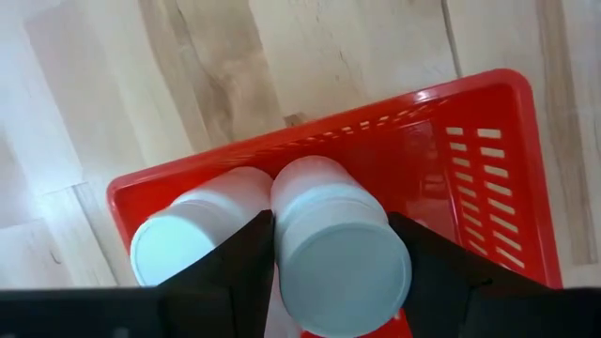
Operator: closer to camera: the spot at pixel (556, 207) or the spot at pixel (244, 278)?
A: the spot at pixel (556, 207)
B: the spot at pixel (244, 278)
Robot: B
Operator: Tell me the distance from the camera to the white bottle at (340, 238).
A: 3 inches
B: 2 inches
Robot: A
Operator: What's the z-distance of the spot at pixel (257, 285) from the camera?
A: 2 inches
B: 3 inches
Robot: B
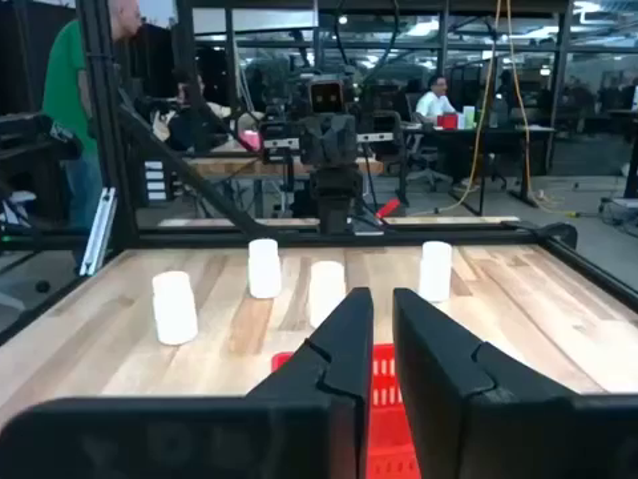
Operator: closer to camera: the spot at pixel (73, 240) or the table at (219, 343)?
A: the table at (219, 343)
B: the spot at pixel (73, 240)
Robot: A
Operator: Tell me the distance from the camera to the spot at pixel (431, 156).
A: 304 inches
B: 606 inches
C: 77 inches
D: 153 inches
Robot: D
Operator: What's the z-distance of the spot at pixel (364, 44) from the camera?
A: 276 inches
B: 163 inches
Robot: B
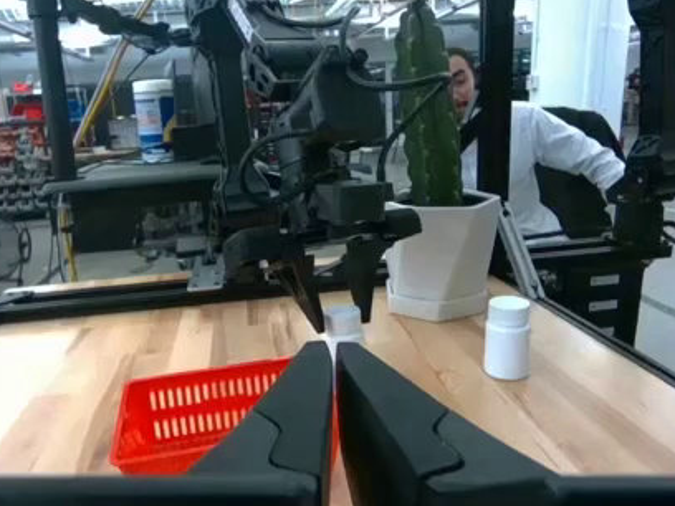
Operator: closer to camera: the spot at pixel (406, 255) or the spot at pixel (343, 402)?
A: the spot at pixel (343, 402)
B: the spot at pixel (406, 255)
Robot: A
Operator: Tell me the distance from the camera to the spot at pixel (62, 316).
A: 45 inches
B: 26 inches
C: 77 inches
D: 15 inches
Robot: B
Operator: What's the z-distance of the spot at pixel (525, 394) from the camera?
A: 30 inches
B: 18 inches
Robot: B
